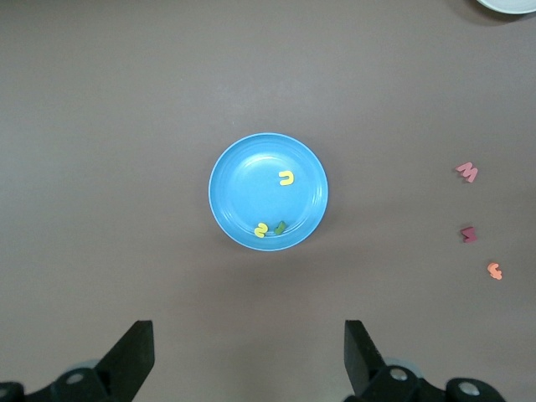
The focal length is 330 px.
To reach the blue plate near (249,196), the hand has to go left.
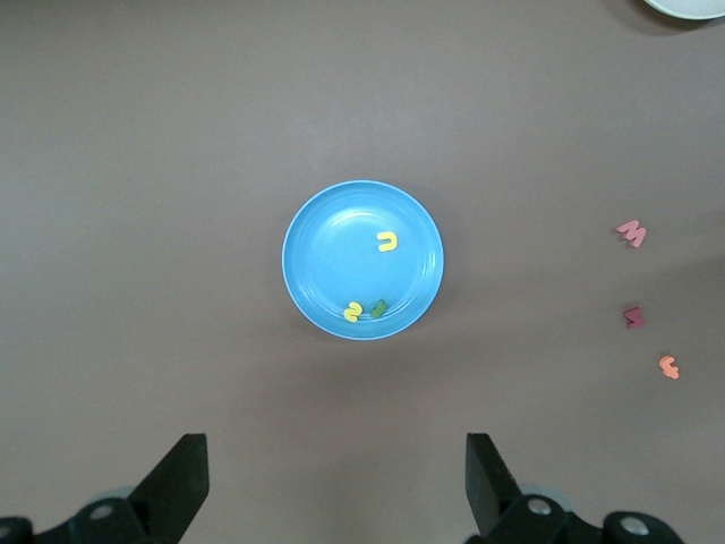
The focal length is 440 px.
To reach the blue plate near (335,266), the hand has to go left.
